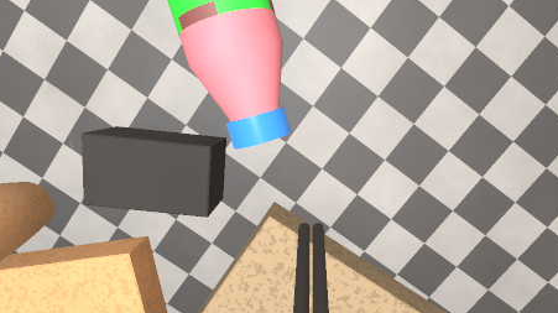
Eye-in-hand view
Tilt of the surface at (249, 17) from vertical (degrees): 56
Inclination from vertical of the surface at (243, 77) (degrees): 68
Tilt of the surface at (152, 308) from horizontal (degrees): 90
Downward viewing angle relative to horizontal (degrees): 78
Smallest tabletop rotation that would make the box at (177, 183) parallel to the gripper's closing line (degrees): 6
